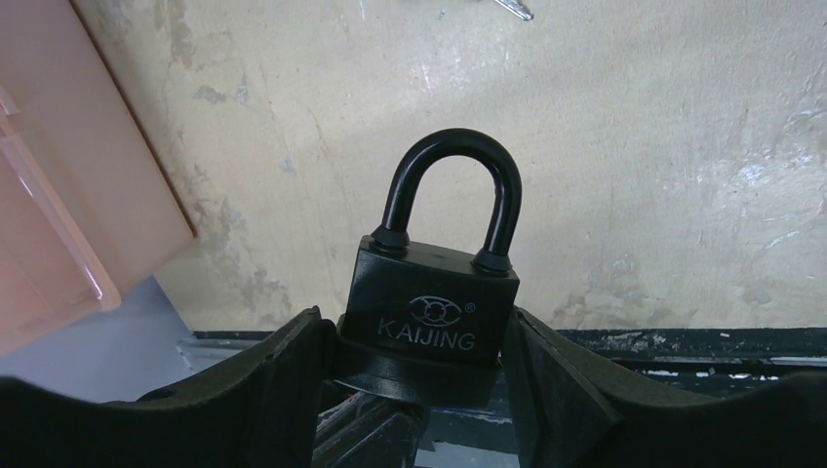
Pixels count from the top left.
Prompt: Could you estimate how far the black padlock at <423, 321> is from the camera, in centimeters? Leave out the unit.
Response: 13

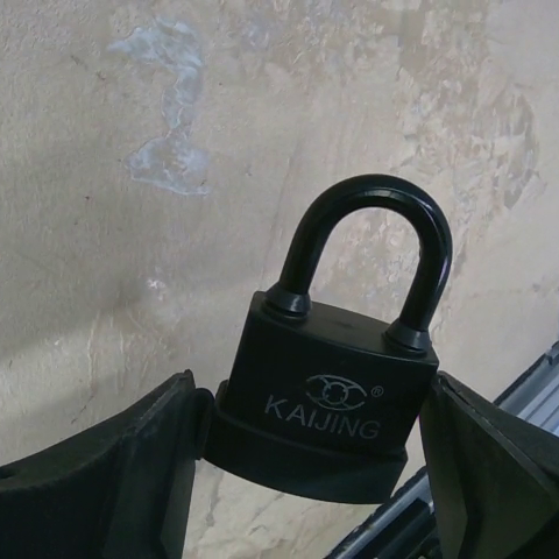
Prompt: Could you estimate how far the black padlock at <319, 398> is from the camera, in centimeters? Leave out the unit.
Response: 13

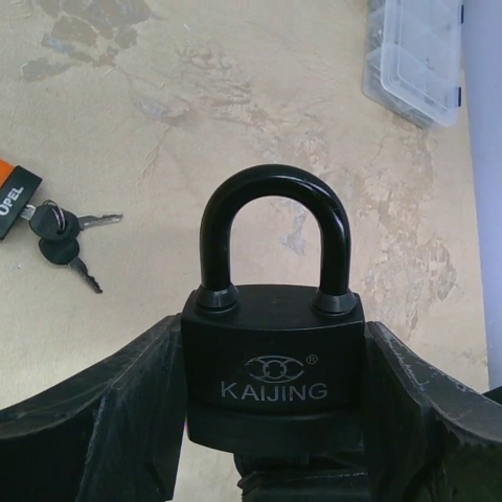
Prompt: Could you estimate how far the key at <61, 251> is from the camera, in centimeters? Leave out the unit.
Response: 29

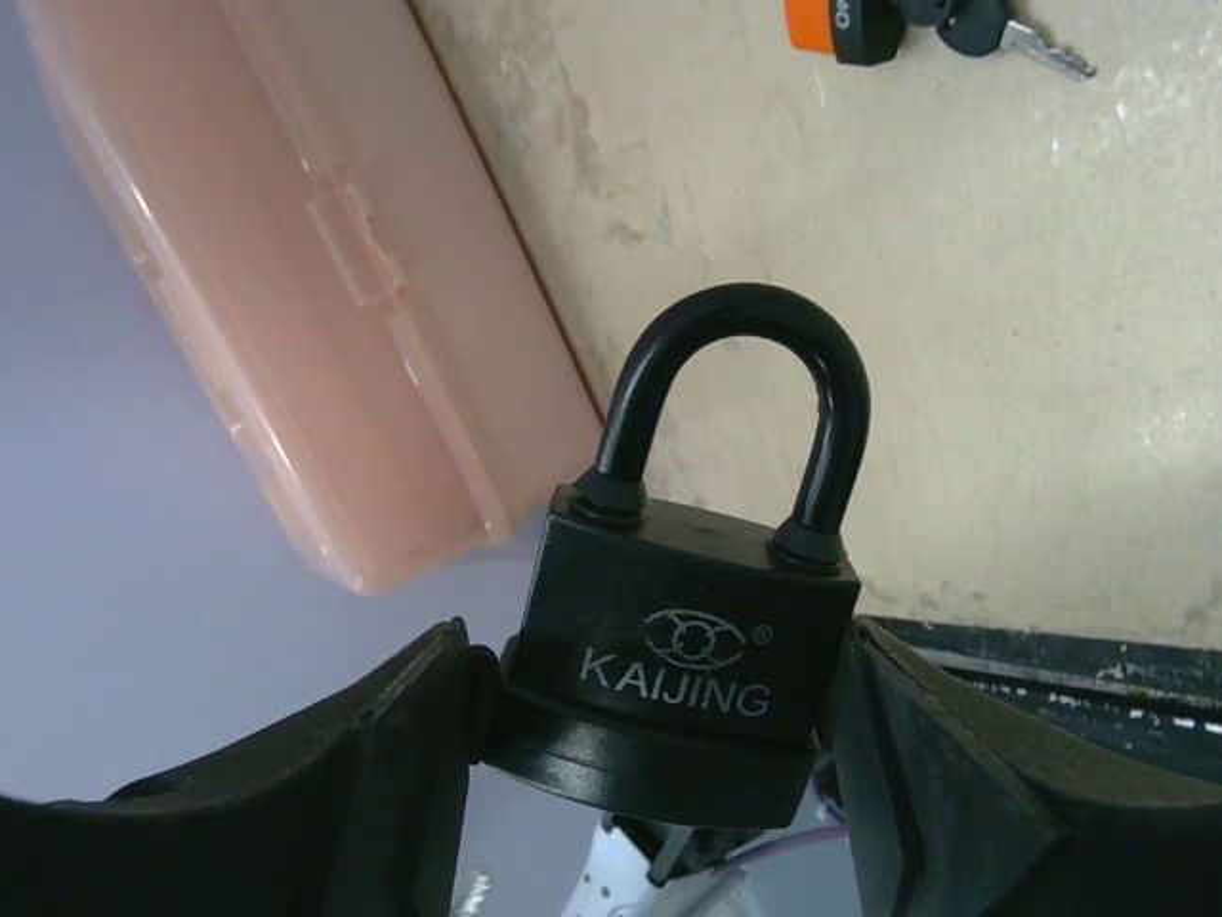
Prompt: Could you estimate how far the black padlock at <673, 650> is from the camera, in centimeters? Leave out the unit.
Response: 13

